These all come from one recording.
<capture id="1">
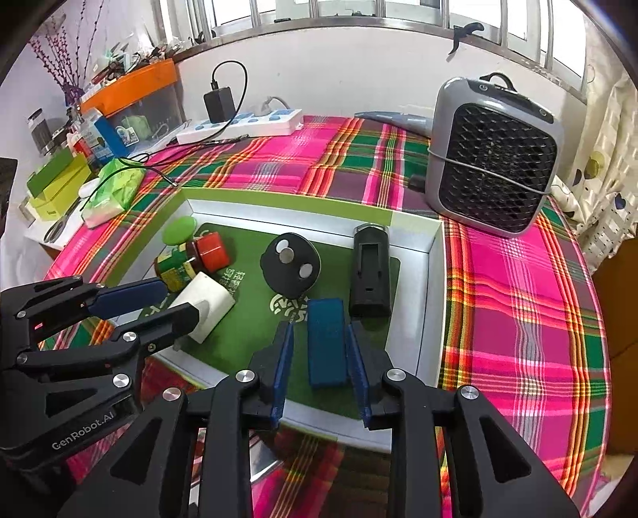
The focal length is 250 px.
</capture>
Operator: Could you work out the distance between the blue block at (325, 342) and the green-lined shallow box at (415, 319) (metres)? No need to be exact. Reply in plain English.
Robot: It's about 0.06 m.
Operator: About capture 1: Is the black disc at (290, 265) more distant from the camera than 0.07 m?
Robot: yes
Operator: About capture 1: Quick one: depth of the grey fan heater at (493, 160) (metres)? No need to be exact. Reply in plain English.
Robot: 0.14 m, roughly.
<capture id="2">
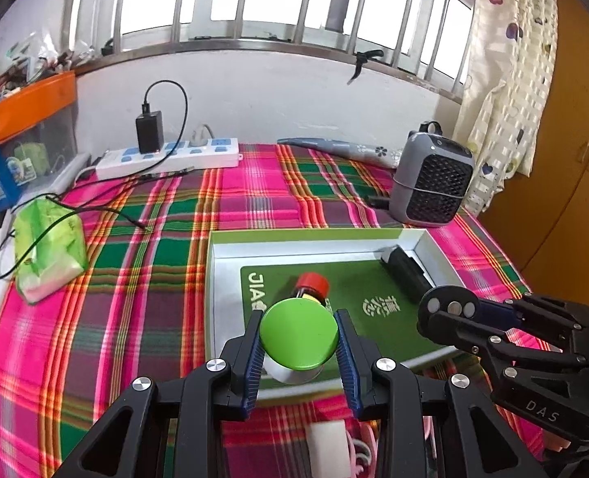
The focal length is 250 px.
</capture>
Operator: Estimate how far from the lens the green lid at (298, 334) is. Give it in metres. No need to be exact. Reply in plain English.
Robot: Looks like 0.10 m.
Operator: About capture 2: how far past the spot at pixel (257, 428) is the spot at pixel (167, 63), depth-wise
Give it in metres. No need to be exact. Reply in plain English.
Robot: Approximately 0.26 m.
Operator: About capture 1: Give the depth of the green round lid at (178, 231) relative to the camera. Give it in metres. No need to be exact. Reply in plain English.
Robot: It's about 0.17 m away.
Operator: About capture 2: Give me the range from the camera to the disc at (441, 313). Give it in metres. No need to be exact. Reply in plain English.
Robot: The disc at (441, 313) sits about 0.13 m away.
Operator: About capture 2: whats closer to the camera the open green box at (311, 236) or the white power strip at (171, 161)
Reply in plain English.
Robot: The open green box is nearer the lens.
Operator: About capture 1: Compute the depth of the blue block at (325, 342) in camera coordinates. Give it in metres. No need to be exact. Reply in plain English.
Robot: The blue block at (325, 342) sits about 0.13 m away.
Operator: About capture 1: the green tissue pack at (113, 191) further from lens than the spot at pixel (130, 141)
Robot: no
